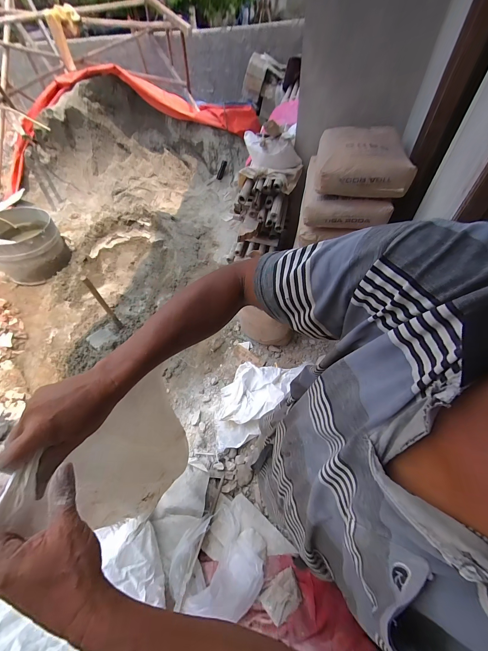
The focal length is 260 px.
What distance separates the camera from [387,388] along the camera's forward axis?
24.6cm

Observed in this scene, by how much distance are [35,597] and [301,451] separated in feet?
1.061

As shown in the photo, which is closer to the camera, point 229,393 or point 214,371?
point 229,393

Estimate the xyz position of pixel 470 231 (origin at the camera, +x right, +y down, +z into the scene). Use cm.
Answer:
(18.9, -7.9, 21.5)

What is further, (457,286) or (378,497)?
(378,497)

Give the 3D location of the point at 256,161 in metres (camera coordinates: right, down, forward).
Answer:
(0.073, -0.985, 1.532)

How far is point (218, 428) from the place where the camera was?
1363 mm

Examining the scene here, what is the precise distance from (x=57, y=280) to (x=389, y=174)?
2530 millimetres

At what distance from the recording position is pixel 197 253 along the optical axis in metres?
2.233

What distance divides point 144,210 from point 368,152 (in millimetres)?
2035

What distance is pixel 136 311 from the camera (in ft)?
6.804

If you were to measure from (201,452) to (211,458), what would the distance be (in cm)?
6.7

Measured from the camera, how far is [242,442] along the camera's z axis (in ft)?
4.247

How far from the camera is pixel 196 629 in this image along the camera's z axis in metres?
0.247

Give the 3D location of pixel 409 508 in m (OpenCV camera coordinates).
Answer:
(0.125, 0.138, 0.195)

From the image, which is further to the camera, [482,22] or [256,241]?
[256,241]

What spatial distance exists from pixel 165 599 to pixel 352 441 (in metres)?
1.034

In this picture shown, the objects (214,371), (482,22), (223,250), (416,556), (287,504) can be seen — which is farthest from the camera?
(223,250)

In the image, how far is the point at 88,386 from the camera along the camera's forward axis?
30.7cm

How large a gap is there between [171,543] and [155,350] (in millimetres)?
1042

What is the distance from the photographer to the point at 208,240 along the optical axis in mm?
2407

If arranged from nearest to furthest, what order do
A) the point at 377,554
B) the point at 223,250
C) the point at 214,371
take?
the point at 377,554, the point at 214,371, the point at 223,250

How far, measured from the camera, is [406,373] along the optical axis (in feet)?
0.757
